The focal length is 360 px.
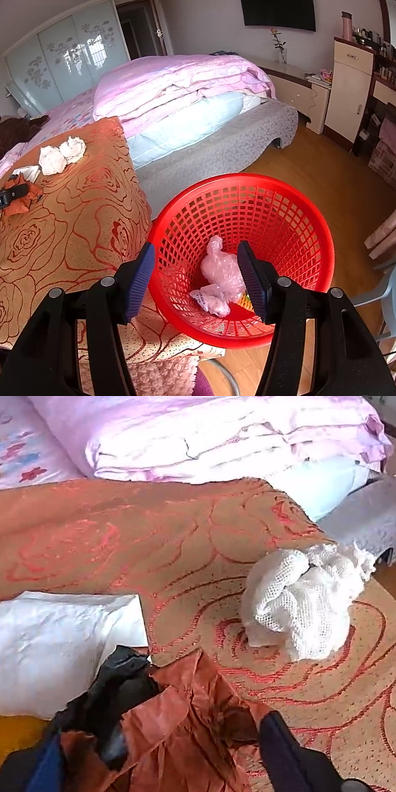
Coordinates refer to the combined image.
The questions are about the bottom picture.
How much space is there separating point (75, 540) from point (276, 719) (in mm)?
188

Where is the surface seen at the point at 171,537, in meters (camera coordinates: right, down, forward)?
(-0.017, -0.039, 0.238)

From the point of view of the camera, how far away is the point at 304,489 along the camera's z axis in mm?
755

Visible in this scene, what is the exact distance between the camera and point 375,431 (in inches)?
33.90

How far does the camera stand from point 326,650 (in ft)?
0.502

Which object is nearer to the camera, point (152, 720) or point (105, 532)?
point (152, 720)

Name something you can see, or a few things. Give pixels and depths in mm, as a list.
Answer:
- orange paper (181, 767): 93 mm
- white sheet (50, 645): 130 mm

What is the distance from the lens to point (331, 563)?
16.8 centimetres

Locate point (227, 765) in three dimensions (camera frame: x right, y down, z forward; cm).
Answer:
(1.0, 5.3, 10.1)

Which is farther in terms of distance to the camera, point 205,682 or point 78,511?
point 78,511

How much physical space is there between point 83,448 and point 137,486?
11.53 inches

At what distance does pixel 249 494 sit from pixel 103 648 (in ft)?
0.664

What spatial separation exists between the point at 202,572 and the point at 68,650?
10.5 cm

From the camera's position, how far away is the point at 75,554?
8.82 inches

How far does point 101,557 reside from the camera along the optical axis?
0.221m

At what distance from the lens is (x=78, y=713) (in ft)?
0.295

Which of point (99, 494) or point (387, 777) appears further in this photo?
point (99, 494)

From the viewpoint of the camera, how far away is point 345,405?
29.61 inches
